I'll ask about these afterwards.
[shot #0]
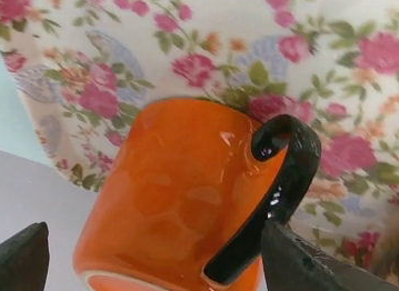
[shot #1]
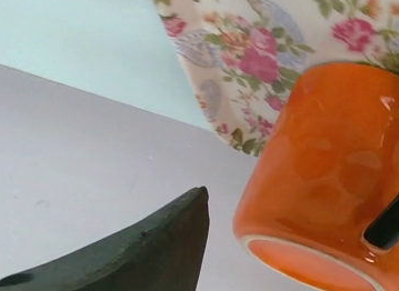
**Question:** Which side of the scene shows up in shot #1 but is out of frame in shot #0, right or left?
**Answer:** Left

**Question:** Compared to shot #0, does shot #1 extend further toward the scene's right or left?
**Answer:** Left

